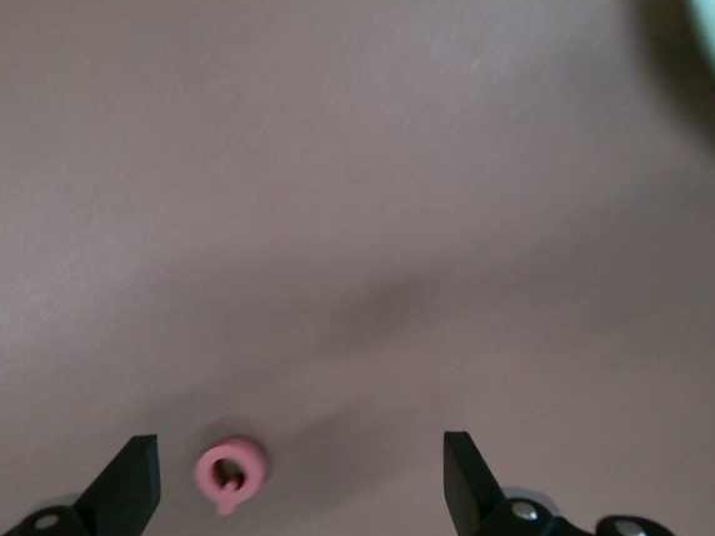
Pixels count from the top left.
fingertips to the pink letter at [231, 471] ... 0.102m
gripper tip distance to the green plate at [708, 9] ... 0.215m
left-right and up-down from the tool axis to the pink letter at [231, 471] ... 0.040m left, then 0.055m down
